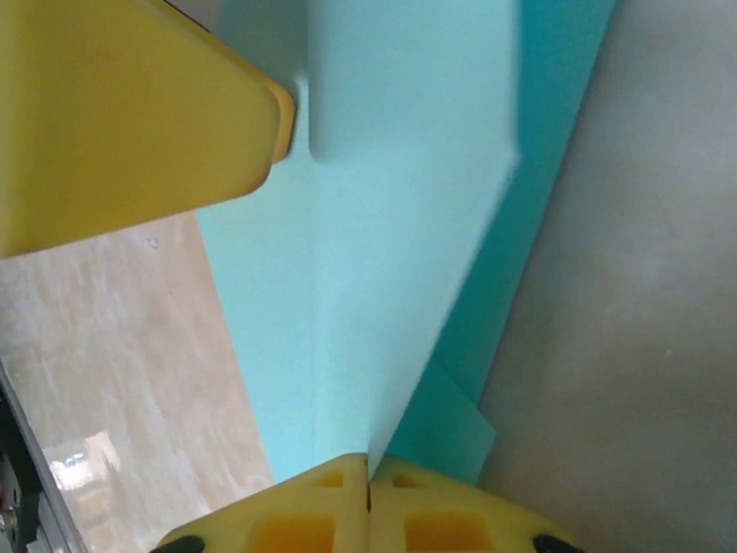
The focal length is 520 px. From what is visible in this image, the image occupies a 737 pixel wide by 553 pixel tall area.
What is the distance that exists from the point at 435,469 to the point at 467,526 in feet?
0.063

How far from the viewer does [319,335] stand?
0.108m

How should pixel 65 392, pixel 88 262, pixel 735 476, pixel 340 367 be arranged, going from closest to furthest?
pixel 735 476 → pixel 340 367 → pixel 88 262 → pixel 65 392

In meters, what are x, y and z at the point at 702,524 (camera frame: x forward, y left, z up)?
(0.064, -0.042, -0.031)

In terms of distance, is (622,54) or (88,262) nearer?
(622,54)

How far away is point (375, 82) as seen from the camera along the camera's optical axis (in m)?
0.089

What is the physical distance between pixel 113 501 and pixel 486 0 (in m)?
0.226

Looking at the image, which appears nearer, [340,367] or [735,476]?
[735,476]

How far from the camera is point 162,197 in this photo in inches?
2.64

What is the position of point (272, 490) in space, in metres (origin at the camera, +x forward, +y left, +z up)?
(0.076, 0.014, -0.032)

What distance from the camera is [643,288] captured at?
67mm

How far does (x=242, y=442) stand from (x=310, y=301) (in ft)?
0.173

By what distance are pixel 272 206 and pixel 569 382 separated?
0.072 m

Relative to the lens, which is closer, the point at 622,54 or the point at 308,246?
the point at 622,54

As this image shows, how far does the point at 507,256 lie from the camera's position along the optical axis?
78 mm

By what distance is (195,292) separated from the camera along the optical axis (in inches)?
5.80

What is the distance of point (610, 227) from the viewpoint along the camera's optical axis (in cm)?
6.9

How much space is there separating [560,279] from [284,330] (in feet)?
0.212

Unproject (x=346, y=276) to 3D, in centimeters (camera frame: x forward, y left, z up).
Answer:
(10.0, 0.4, 0.0)

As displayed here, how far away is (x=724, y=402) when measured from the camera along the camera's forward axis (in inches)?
2.43

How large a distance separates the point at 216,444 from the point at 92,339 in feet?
0.315

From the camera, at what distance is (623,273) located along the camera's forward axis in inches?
2.70

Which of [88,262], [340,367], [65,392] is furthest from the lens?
[65,392]
